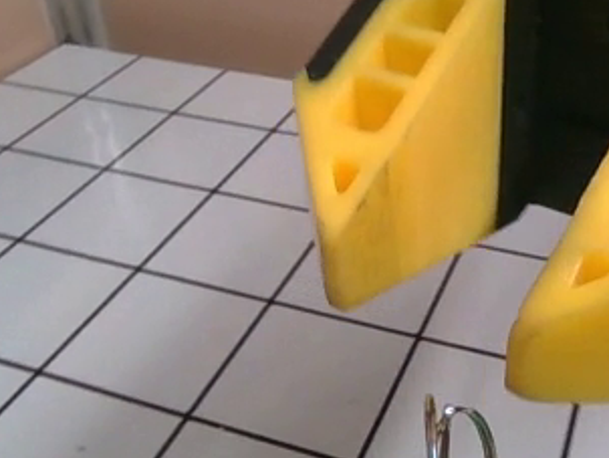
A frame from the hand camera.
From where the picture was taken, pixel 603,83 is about 15.7 centimetres away.
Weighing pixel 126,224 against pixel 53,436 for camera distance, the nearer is pixel 53,436.
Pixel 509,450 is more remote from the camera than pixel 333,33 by 26.5 centimetres.
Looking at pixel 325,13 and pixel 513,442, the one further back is pixel 325,13.
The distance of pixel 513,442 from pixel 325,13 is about 51.5 centimetres.
